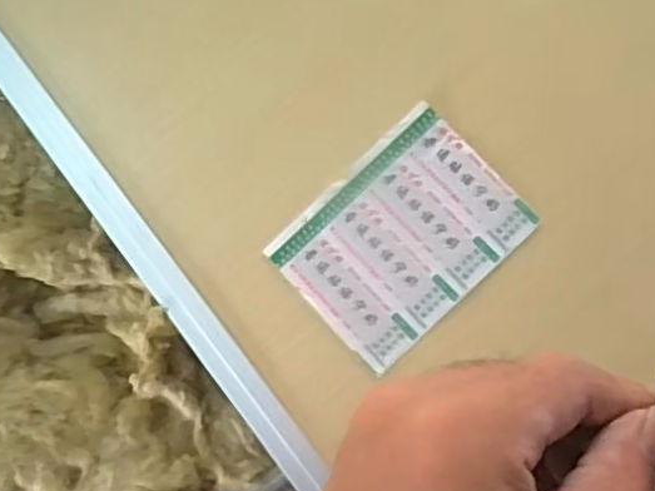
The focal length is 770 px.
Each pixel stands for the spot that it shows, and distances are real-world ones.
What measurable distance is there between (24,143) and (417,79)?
0.697ft

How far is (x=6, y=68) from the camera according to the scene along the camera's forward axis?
1.283 feet

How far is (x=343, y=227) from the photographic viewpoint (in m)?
0.367

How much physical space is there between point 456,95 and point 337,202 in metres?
0.076

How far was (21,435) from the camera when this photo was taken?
0.393 metres

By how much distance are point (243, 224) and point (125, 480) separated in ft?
0.464

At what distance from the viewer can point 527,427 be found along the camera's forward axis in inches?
8.19

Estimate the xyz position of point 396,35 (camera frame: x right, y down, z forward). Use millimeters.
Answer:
(33, -101, 373)

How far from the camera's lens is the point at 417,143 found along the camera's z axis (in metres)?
0.368

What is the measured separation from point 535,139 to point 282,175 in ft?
0.394

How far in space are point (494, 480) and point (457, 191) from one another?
18.5 centimetres

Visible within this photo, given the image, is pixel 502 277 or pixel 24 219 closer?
pixel 502 277

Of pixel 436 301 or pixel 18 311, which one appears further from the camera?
pixel 18 311

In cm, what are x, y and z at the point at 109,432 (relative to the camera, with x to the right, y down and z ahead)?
(-11.1, 9.5, 39.2)

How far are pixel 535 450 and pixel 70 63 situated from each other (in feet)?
0.958

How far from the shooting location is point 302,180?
1.216ft

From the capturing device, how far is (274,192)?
1.215ft

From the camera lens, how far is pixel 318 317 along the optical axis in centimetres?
36.3

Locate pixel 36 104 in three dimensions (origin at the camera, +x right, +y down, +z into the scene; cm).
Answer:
(-14.7, -7.1, 38.8)

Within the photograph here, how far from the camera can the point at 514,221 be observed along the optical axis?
14.13 inches

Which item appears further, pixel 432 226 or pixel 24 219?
pixel 24 219
